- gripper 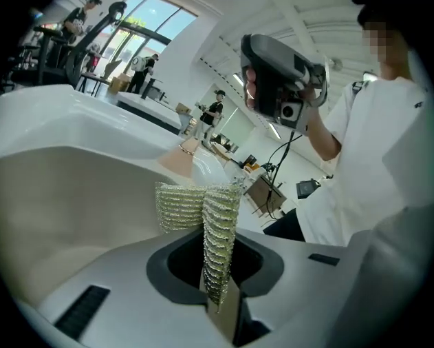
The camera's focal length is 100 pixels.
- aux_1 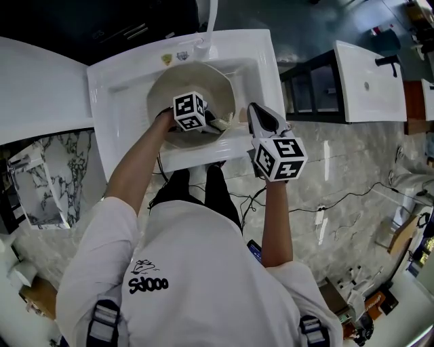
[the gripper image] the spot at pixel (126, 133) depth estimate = 5.8 inches
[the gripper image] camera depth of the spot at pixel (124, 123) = 5.9 inches
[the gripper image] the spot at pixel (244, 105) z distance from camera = 184.4 inches
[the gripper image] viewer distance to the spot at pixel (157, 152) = 7.3 inches
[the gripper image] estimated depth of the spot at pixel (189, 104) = 145.2 inches
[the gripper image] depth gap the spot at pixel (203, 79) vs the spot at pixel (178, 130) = 105.4 inches
